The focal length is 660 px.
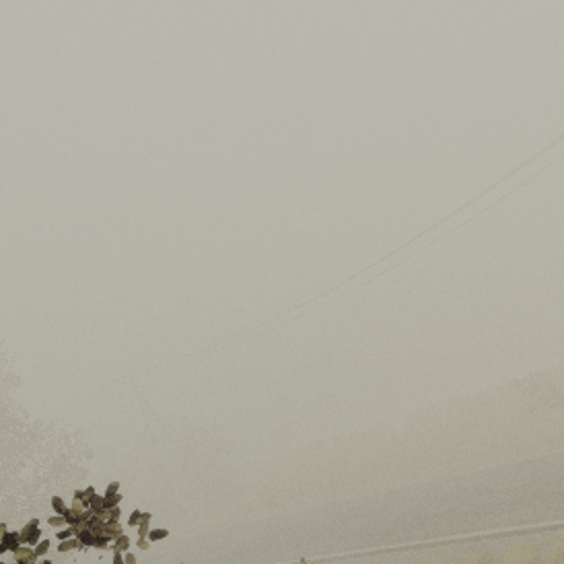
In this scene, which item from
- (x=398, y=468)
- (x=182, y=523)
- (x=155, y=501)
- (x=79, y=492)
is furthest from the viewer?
(x=155, y=501)

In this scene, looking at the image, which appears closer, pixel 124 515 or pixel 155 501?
pixel 155 501

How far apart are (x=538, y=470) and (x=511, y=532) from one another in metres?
5.17

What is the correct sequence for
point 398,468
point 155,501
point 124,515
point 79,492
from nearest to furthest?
point 79,492, point 398,468, point 155,501, point 124,515

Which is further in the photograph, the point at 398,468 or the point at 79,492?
the point at 398,468

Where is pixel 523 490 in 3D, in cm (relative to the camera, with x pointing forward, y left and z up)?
(1966, -780, -682)

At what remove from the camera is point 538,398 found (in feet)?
107

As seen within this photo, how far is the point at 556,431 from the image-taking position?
2597 cm

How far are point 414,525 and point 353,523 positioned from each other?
441 cm

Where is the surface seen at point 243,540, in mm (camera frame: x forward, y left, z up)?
(31114, 1698, -12495)

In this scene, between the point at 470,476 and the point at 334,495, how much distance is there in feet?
37.8

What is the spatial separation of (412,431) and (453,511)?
22.9 metres

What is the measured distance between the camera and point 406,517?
22.6 metres

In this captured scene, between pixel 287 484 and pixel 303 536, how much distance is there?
1908cm

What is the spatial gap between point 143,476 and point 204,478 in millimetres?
9040
